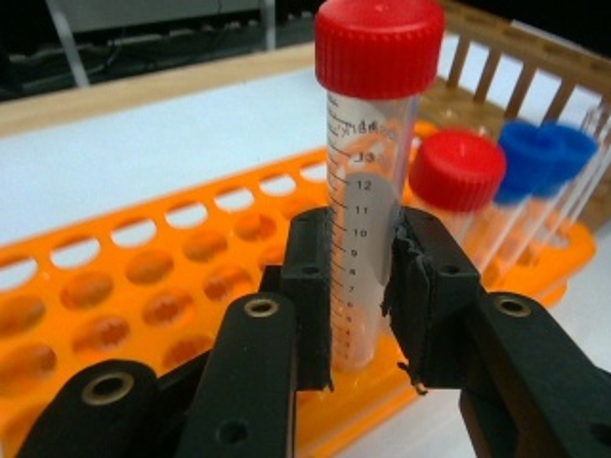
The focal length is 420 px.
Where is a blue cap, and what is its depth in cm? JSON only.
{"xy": [531, 147], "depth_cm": 10.5}
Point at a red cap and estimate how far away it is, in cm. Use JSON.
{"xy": [459, 166], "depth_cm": 9.1}
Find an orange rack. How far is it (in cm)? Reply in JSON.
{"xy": [115, 287], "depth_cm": 14.9}
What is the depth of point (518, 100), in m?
0.31
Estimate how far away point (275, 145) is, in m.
0.30
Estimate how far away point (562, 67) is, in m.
0.23
